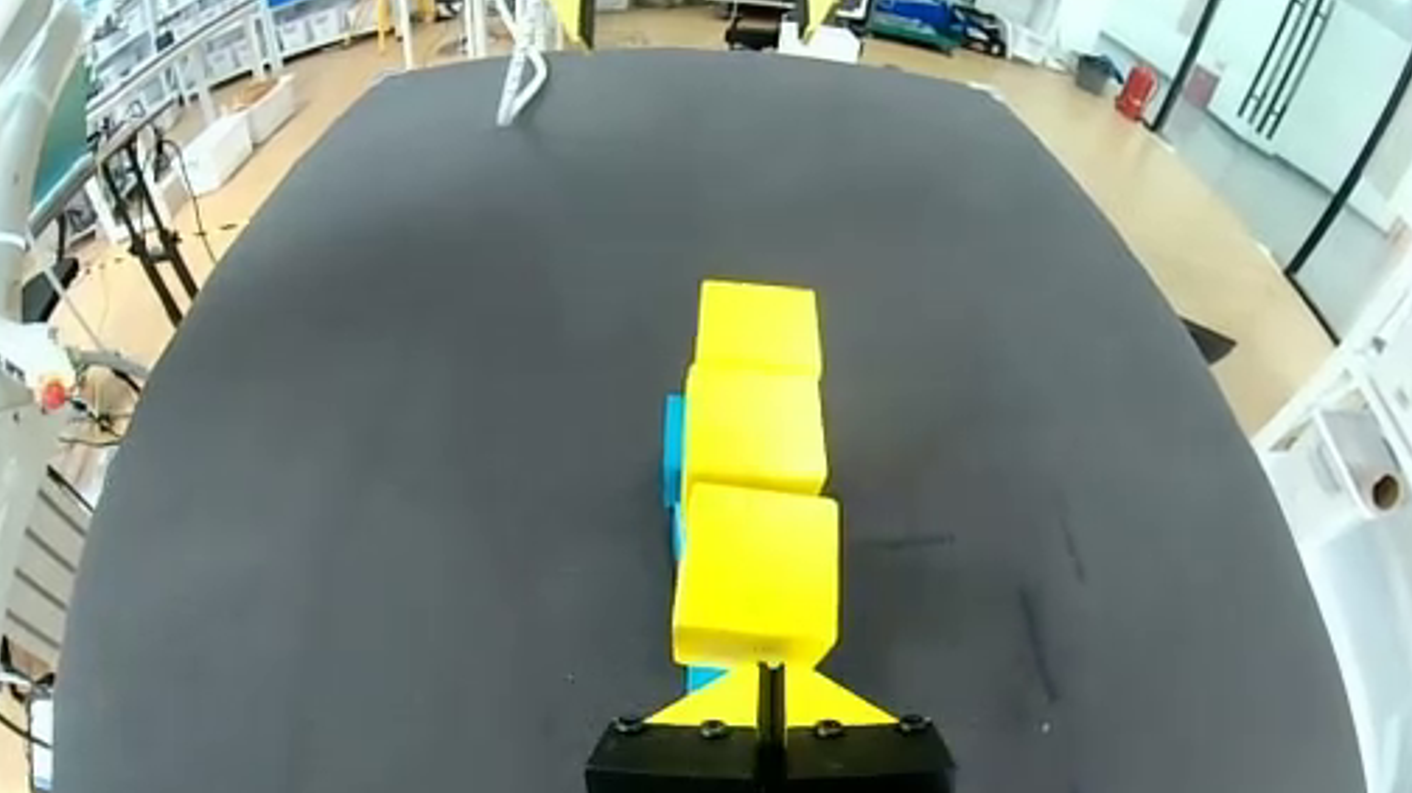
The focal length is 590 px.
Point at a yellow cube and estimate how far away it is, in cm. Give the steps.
Position in the image: (760, 561)
Opposite edges: (680, 575), (837, 579)
Apparent size = √((837 - 680)² + (579 - 575)²) = 157 px
Real size ≈ 3.0 cm
Distance from the camera = focal length × real size / apparent size = 590 × 3.0 / 157 = 11.3 cm
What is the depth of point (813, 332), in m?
0.15
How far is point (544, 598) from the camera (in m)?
0.18
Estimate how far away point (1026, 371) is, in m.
0.29
